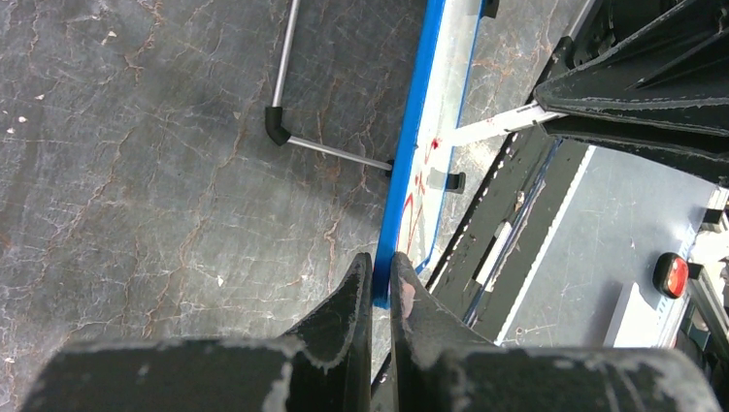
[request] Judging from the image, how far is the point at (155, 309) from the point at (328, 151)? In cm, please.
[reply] 14.8
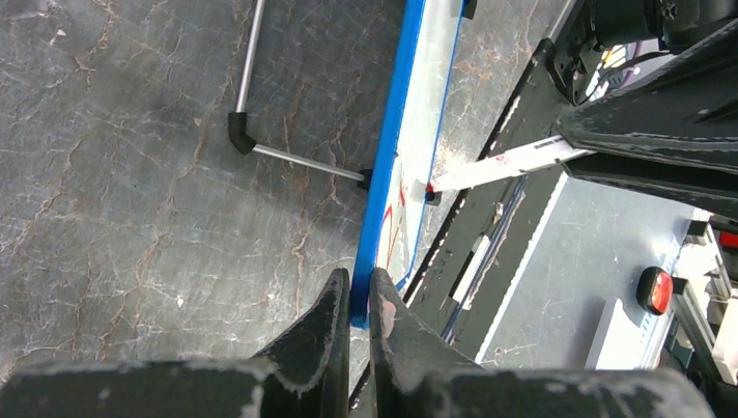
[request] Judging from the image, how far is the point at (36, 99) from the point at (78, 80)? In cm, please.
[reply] 2.0
